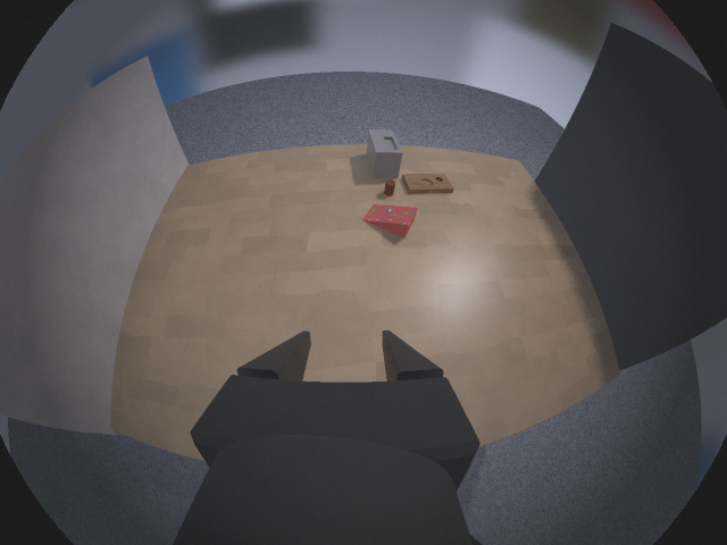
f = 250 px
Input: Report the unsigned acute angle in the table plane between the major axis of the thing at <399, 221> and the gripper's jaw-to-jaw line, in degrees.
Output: 28°
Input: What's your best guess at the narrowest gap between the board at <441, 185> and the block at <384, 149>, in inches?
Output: 0.3 in
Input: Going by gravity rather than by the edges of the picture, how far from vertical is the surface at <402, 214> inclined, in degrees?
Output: 67°
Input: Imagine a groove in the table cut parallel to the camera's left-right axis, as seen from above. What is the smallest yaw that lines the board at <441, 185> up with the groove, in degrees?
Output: 10°
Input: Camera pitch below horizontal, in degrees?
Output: 60°
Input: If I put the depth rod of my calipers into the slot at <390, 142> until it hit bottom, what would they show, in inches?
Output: 0.3 in
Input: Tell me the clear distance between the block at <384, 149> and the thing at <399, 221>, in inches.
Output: 3.2 in
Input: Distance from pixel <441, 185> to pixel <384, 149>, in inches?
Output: 5.7 in
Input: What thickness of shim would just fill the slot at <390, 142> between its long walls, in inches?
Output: 0.8 in
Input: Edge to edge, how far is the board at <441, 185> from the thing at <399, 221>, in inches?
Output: 2.7 in
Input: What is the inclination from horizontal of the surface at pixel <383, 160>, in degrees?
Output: 90°
